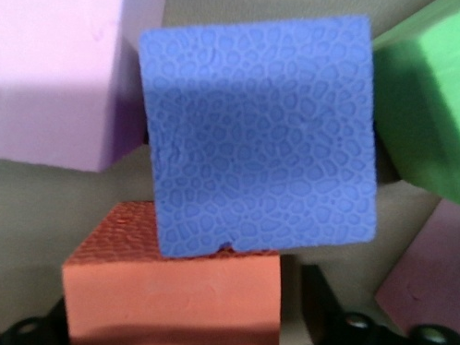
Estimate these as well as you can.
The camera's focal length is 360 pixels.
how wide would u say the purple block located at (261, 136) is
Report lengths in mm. I'd estimate 56 mm.
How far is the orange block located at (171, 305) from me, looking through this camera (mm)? 97 mm or so.
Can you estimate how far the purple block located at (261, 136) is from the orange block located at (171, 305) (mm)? About 52 mm.
